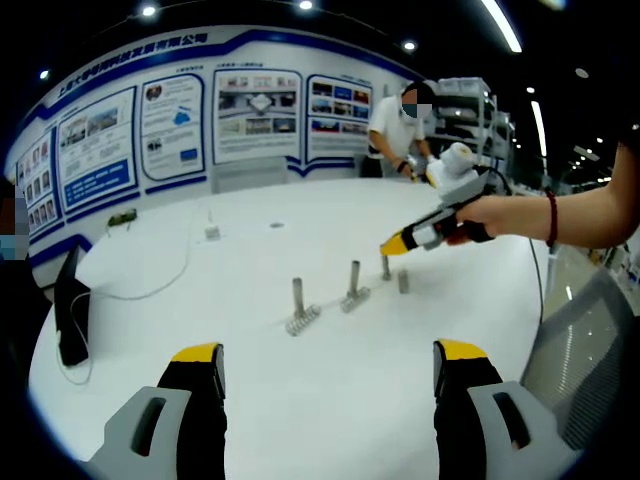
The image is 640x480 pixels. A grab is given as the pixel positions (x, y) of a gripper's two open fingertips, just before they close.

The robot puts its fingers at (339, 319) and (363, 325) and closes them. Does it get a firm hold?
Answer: No

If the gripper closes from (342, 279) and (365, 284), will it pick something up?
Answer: Yes

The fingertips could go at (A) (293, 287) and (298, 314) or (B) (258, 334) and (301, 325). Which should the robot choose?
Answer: A

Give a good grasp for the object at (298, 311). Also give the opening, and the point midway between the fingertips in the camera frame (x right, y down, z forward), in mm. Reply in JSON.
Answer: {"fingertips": [[283, 300], [313, 299]], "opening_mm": 38, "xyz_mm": [-33, 68, 258]}

